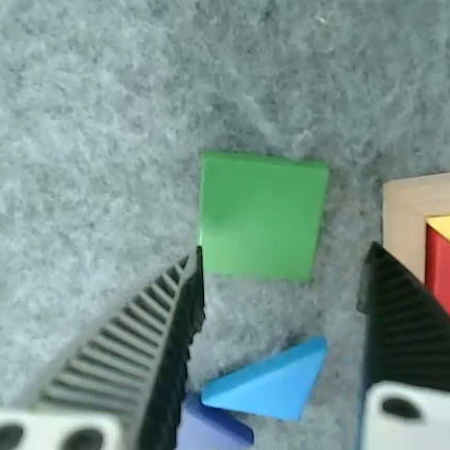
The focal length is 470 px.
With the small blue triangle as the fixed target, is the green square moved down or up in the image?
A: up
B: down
B
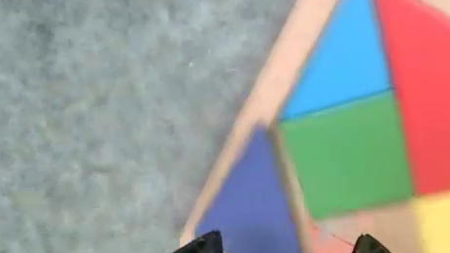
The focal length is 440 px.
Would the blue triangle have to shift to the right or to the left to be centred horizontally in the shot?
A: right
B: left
B
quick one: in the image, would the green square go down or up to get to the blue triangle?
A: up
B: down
A
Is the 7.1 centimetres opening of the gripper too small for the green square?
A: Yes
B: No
B
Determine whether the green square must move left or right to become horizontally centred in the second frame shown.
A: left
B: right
A
